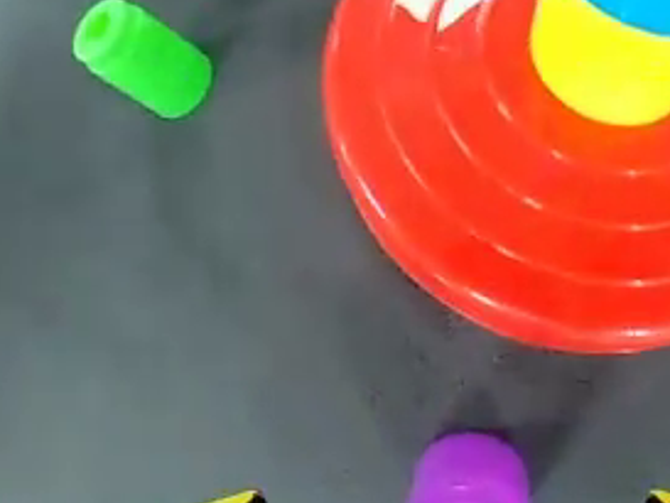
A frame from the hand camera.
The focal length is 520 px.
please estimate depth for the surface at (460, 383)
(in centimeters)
approximately 14.9 cm
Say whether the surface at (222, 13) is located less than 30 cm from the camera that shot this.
yes
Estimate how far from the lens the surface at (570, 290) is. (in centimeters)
approximately 12.1 cm
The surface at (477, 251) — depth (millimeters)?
approximately 129 mm
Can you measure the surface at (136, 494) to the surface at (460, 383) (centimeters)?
approximately 13.6 cm
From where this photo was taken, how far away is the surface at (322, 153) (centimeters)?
approximately 17.0 cm
